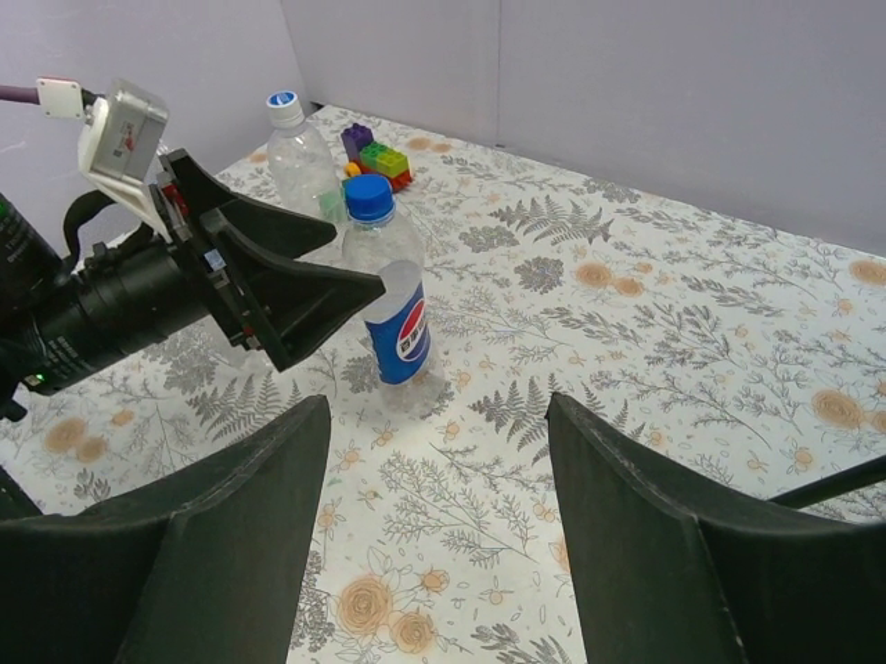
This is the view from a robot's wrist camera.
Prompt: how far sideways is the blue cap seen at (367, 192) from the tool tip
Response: 48 mm left

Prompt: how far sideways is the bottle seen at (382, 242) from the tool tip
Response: 40 mm left

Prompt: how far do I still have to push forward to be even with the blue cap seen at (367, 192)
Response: 212 mm

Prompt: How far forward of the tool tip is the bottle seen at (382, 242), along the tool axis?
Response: 203 mm

